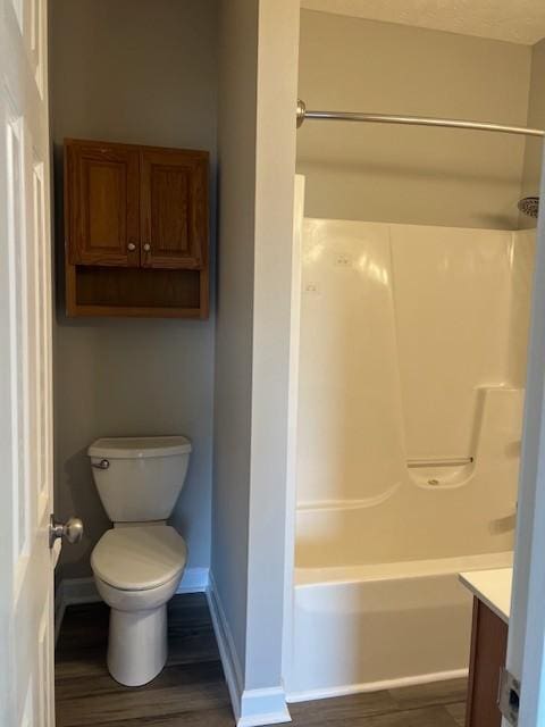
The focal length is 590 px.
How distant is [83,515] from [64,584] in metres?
0.32

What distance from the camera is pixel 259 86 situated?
177 centimetres

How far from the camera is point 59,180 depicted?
2.48 metres

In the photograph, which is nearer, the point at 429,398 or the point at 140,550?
the point at 140,550

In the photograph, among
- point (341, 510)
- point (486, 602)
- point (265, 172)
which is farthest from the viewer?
point (341, 510)

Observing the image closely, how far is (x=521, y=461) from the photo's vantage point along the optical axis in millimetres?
719

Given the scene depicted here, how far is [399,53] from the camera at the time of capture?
2811 millimetres

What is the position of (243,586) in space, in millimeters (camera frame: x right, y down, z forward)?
(-99, 760, 2002)

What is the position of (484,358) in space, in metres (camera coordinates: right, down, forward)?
(1.06, -0.03, 2.94)

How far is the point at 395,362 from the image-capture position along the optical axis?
110 inches

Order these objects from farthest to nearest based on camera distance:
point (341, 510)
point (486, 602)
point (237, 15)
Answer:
1. point (341, 510)
2. point (237, 15)
3. point (486, 602)

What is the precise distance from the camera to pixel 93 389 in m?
2.66

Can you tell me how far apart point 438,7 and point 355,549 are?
2.46m

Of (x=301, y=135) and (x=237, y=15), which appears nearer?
(x=237, y=15)

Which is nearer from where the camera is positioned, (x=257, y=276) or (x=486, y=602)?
(x=486, y=602)

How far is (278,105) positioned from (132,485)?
1613 millimetres

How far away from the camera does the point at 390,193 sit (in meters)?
2.88

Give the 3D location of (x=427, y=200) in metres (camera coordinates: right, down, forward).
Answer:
(0.78, -0.82, 2.94)

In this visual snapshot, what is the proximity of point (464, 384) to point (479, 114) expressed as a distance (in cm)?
136

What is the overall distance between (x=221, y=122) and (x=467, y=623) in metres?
2.25

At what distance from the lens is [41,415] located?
114 cm

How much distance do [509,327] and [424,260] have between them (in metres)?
0.58

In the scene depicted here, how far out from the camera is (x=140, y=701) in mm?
2064
